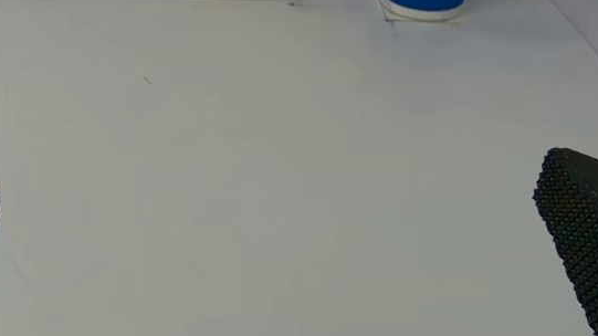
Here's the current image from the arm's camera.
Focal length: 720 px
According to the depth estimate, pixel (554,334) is 29.5 centimetres from the camera.
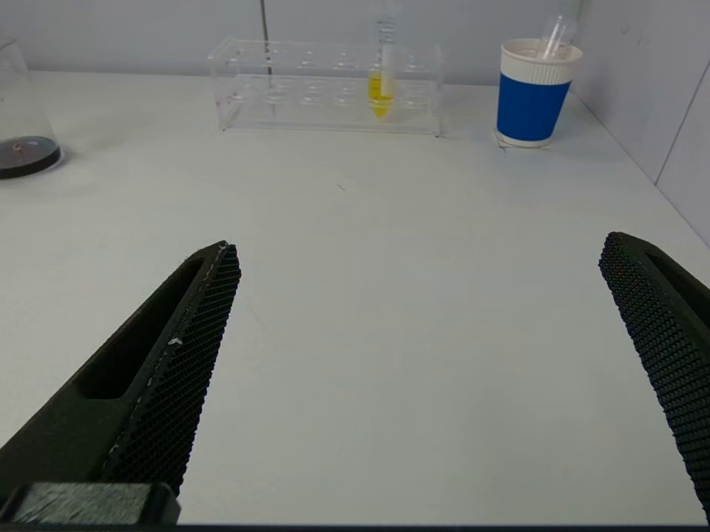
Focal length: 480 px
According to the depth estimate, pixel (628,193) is 42.2 centimetres from the camera.
